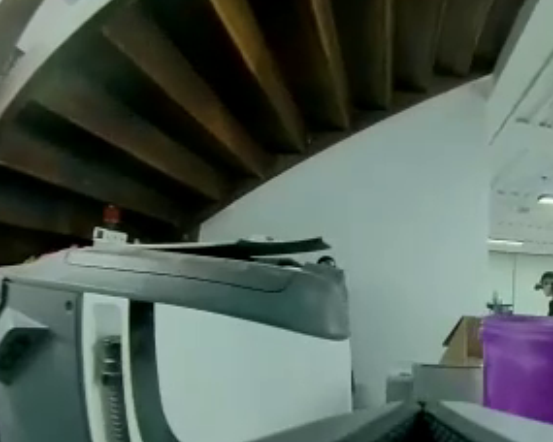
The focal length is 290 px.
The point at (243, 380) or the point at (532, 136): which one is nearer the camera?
Going with the point at (243, 380).
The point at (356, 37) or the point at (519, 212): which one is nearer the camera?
Going with the point at (356, 37).
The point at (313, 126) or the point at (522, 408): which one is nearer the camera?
Going with the point at (522, 408).
